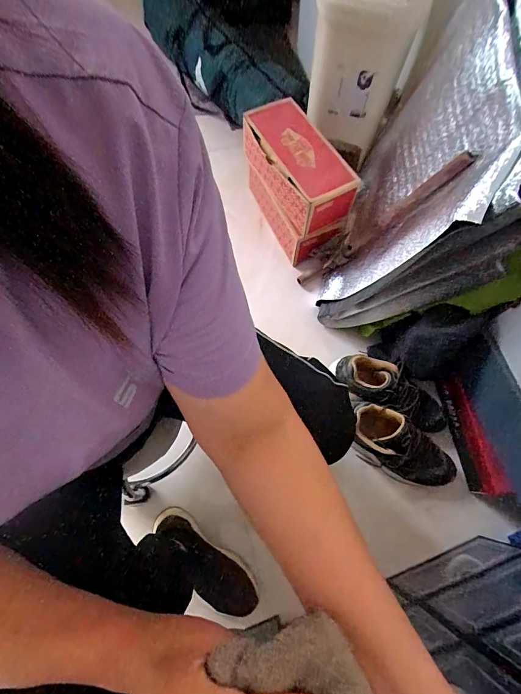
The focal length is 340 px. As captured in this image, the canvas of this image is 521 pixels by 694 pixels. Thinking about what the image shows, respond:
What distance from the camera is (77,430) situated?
0.236m

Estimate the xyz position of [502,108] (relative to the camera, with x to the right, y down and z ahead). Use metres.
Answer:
(0.404, -0.399, 0.573)

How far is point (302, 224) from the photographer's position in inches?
32.50

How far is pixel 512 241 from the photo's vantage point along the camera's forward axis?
1.757 feet

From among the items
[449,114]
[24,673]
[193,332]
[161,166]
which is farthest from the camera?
[449,114]

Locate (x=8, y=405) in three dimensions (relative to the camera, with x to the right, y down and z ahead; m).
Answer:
(-0.142, 0.033, 0.193)

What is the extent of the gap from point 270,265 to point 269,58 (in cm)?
58.5

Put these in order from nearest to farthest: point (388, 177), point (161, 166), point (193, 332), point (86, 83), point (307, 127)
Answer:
point (86, 83) < point (161, 166) < point (193, 332) < point (307, 127) < point (388, 177)

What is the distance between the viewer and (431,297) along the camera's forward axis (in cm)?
68.9

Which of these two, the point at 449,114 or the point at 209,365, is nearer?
the point at 209,365

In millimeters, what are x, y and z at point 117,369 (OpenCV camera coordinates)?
(-89, 14, 214)

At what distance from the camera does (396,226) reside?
77.4 cm

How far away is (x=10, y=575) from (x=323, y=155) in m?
0.898

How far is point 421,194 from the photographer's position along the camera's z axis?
0.708 meters

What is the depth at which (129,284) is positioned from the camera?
0.564 feet

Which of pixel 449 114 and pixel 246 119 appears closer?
pixel 449 114

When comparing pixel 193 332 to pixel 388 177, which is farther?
pixel 388 177

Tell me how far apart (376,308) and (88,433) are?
26.76 inches

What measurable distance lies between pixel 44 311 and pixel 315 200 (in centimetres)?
68.8

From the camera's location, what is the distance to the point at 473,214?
47.9cm

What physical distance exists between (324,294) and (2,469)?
75.8cm

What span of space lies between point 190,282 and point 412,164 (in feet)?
2.548

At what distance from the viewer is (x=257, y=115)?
825mm
